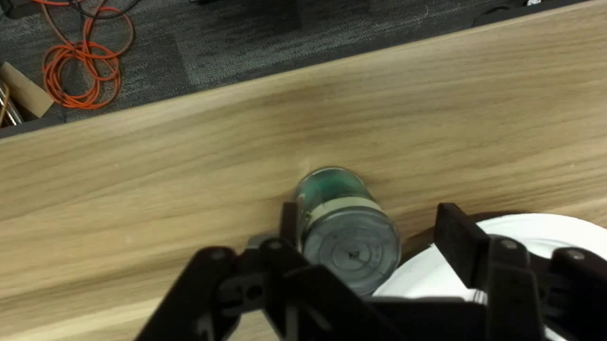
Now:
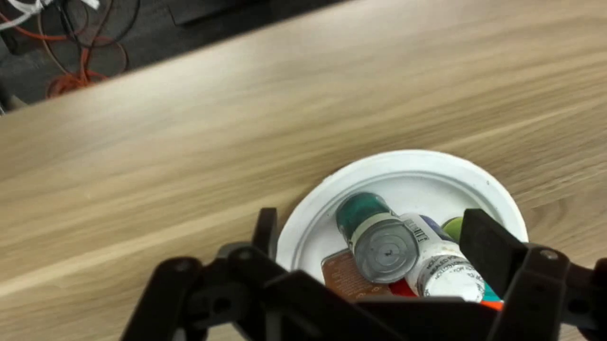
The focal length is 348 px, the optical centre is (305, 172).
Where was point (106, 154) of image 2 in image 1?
[156, 190]
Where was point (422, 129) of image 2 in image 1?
[552, 184]
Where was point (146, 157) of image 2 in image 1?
[208, 197]
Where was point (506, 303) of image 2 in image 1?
on the gripper
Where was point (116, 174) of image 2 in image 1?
[167, 215]
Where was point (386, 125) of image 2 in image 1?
[511, 176]
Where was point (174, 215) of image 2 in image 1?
hidden
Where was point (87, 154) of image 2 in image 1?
[131, 187]
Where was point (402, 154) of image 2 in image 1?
[535, 219]
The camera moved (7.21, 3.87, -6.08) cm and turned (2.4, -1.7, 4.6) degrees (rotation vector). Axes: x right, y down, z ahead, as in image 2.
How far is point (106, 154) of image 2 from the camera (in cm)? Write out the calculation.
Match in image 1: (156, 190)
Lens distortion: small
Without the rotation = (156, 190) rotated by (-2.4, 1.7, -4.6) degrees = (170, 216)
Parallax in x = 170 - 106 = 64 px
Pixels from centre = 170 - 305 = -135 px
Depth = (focal length × move right - pixels from centre × move ahead) / parallax = (348 × 7.21 - (-135) × (-6.08)) / 64 = (2509.08 - 820.8) / 64 = 1688.28 / 64 = 26.4 cm
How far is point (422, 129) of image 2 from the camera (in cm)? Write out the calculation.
Match in image 1: (552, 184)
Lens distortion: small
Without the rotation = (552, 184) rotated by (-2.4, 1.7, -4.6) degrees = (569, 178)
Parallax in x = 569 - 422 = 147 px
Pixels from centre = 569 - 305 = 264 px
Depth = (focal length × move right - pixels from centre × move ahead) / parallax = (348 × 7.21 - 264 × (-6.08)) / 147 = (2509.08 - (-1605.12)) / 147 = 4114.2 / 147 = 28.0 cm
